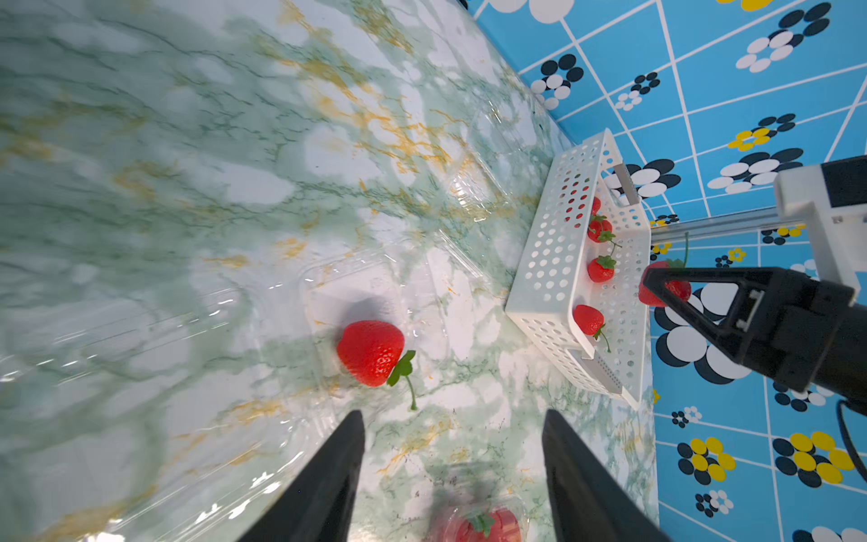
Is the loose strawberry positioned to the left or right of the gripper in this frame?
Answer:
Left.
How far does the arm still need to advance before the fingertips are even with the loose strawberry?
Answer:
8.8 cm.
